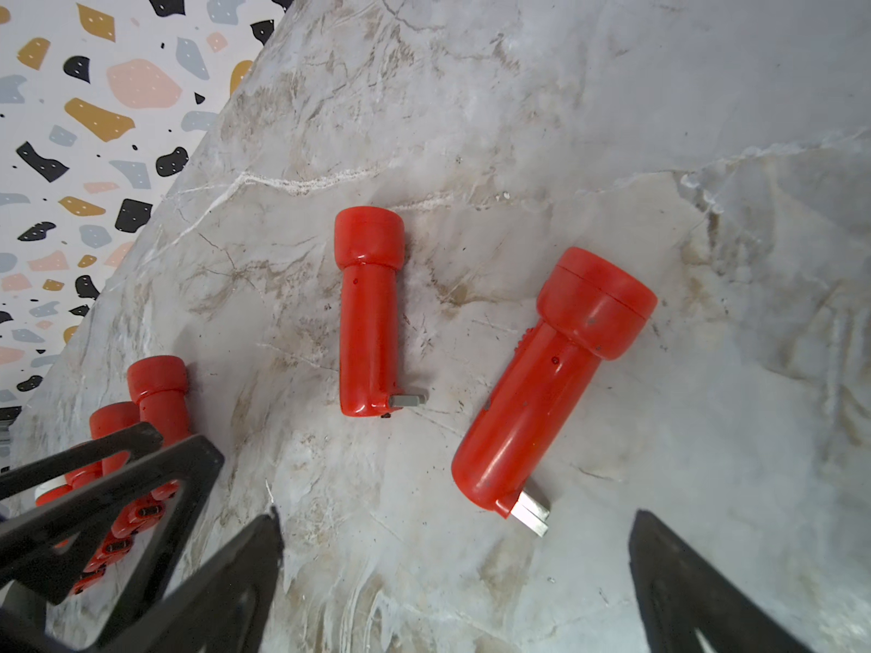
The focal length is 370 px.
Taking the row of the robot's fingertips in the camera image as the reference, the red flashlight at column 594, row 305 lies above it.
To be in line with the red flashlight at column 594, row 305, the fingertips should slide 5.5 cm to the right.
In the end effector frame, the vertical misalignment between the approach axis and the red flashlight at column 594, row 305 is 2.9 cm up.
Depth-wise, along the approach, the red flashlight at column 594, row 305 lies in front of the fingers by 7.3 cm.
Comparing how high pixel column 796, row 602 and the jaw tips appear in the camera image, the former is lower.
